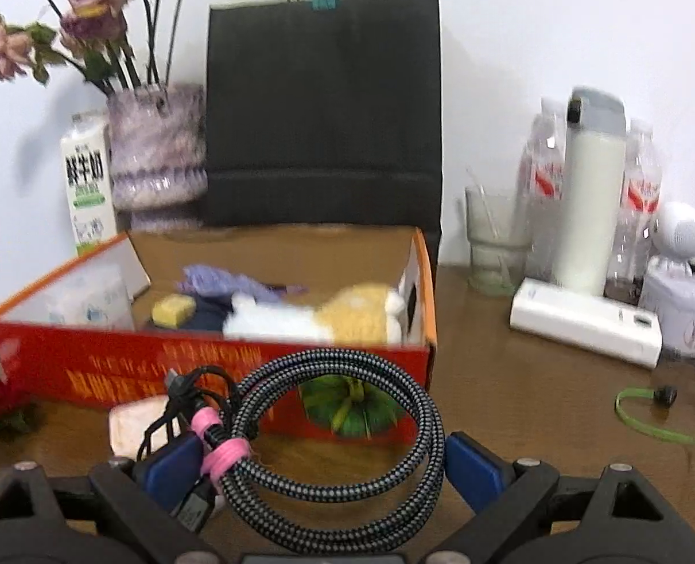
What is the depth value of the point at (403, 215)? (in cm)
44 cm
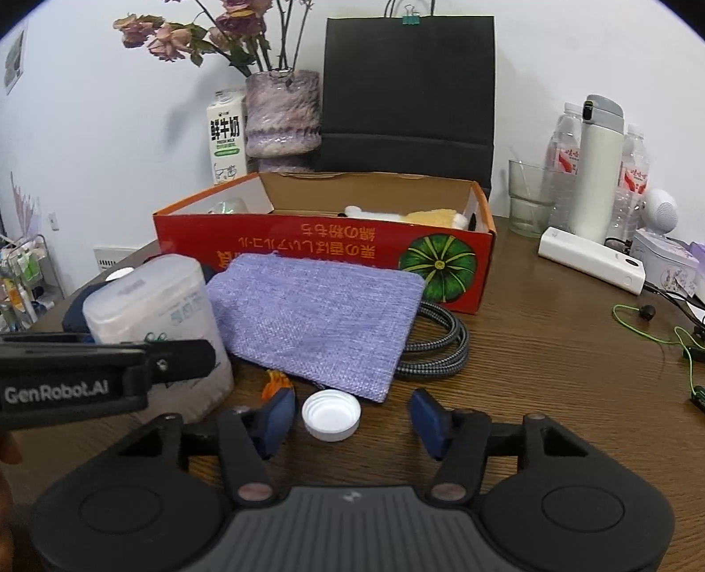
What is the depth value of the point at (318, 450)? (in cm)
15 cm
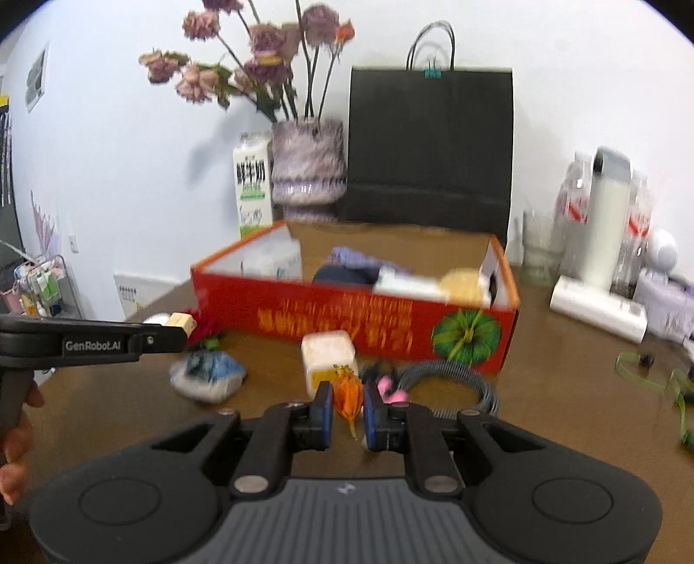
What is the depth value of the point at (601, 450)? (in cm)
18 cm
